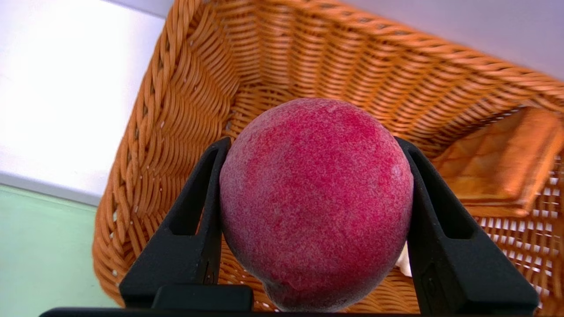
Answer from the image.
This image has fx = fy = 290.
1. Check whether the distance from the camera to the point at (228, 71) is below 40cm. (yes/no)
yes
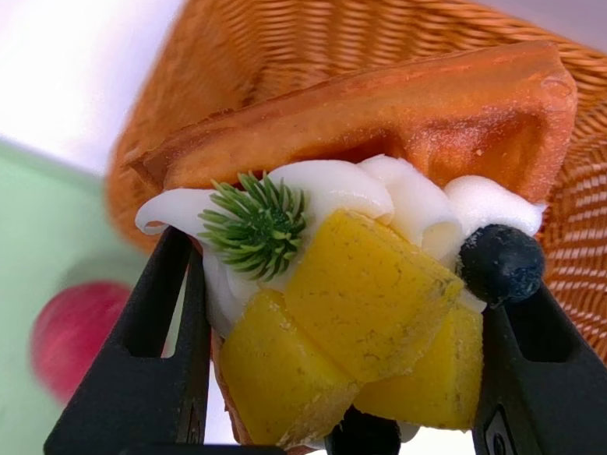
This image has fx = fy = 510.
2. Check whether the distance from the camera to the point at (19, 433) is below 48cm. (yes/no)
yes
